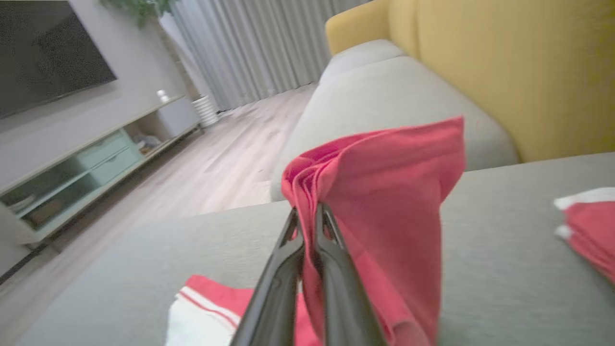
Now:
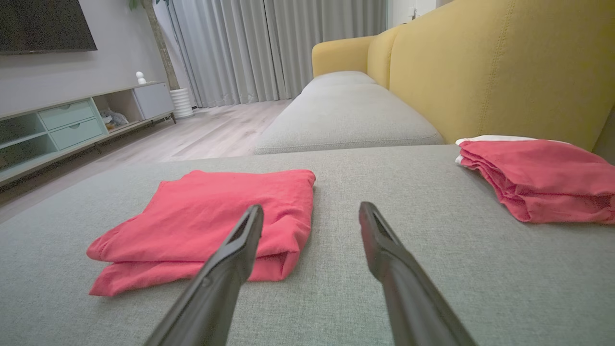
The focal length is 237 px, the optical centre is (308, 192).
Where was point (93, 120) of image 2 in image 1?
[127, 149]
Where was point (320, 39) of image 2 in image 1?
[332, 12]
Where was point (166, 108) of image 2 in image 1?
[191, 121]
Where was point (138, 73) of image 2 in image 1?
[159, 91]
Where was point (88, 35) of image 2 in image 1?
[106, 66]
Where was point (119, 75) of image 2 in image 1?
[142, 98]
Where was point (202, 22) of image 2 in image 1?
[210, 23]
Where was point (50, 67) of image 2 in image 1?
[79, 107]
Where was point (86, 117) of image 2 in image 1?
[120, 148]
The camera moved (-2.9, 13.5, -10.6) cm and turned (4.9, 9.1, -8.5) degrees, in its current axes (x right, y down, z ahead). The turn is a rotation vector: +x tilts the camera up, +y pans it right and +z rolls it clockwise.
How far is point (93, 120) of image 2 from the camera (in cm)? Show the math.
In image 1: (127, 149)
Lens distortion: too large to triangulate
Depth ~ 189.5 cm
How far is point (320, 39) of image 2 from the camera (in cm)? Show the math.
In image 1: (332, 12)
Lens distortion: small
With the camera's turn undone = (332, 12) rotated by (-4.9, -9.1, 8.5) degrees = (317, 46)
Shift in y = 46 - 39 = 7 px, too small to triangulate
Depth ~ 323.6 cm
